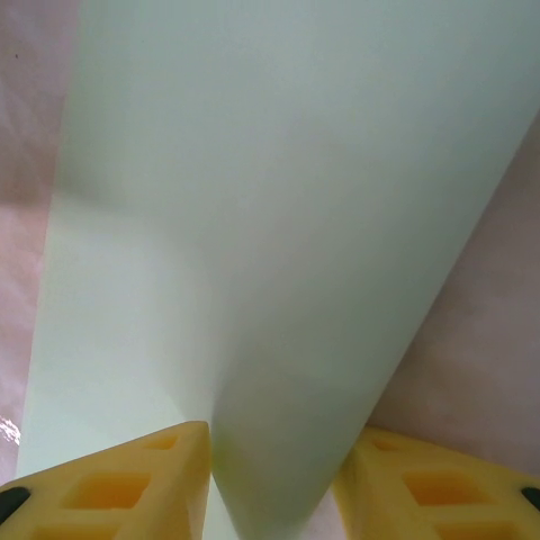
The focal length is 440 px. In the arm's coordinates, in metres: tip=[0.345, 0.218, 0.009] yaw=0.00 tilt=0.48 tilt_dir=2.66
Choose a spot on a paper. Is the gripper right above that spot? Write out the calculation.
Paper: pixel (280, 169)
Going straight down, the gripper lands at: (277, 441)
Gap right in the image ≈ 0.001 m
Gap up in the image ≈ 0.056 m
Image right, in the arm's axes = (cos(yaw), sin(yaw)) = (cos(0.00), sin(0.00)) = (1.000, 0.000)
Image up, in the arm's axes = (-sin(yaw), cos(yaw)) = (0.000, 1.000)
Move = gap right · image right + gap up · image up = 0.001 · (1.000, 0.000) + 0.056 · (0.000, 1.000) = (0.001, 0.056) m
Goal = tip + move = (0.345, 0.218) + (0.001, 0.056) = (0.346, 0.274) m
Distance to move = √(0.001² + 0.056²) = 0.056 m
Lined up (within 0.02 m)? 0.056 ≥ 0.02, so no
